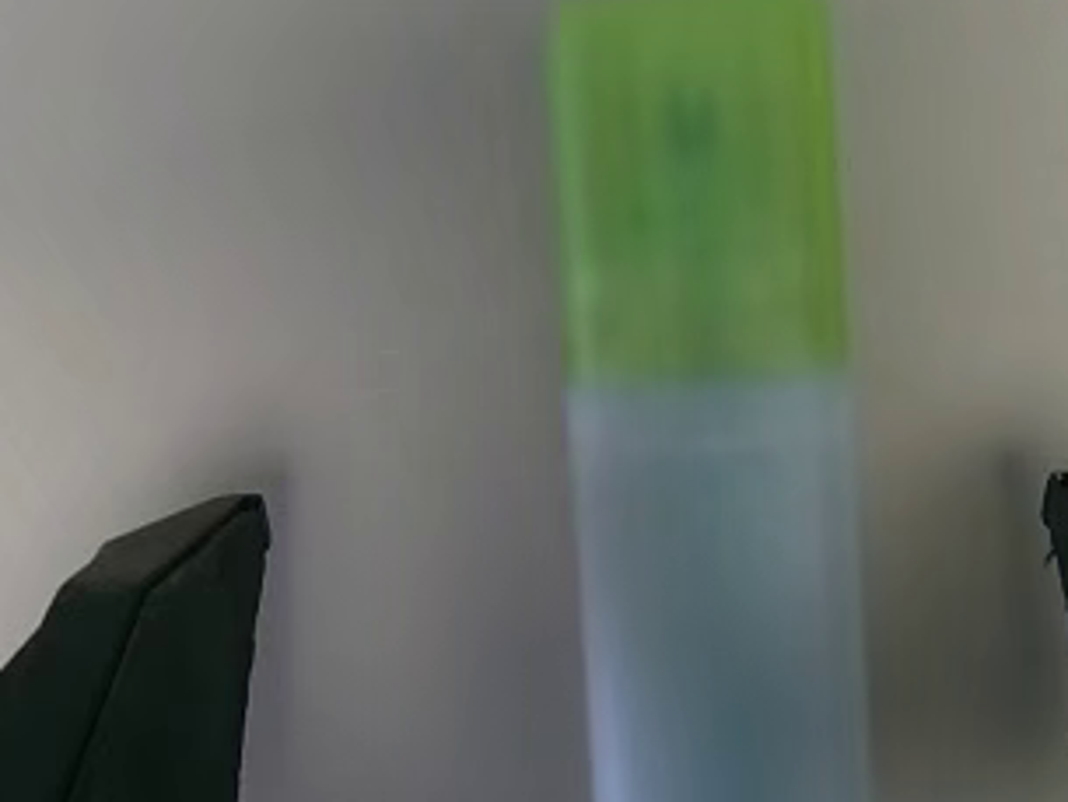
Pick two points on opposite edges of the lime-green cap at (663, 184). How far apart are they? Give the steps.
Real span ≈ 2.6 cm
Opposite edges: (558, 192), (834, 173)
Span in pixels = √((834 − 558)² + (192 − 173)²) = 277 px
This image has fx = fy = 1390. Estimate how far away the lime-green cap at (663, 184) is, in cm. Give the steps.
Distance = focal length × real span ÷ span in pixels = 1390 × 2.6 ÷ 277 = 13.0 cm
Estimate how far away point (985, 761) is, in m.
0.139
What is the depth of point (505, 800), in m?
0.141
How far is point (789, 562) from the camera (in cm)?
13.4
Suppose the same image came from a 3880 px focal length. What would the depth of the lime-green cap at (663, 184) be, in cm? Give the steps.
Distance = focal length × real span ÷ span in pixels = 3880 × 2.6 ÷ 277 = 36.4 cm
